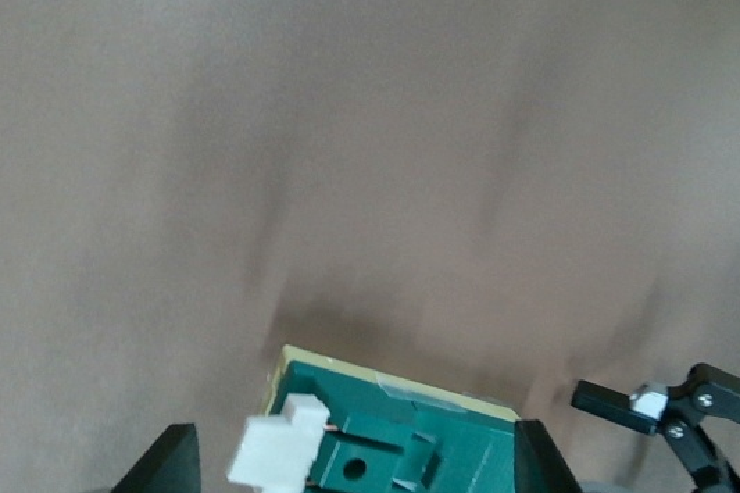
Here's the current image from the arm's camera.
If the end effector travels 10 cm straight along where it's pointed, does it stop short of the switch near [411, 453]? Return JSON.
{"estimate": false}
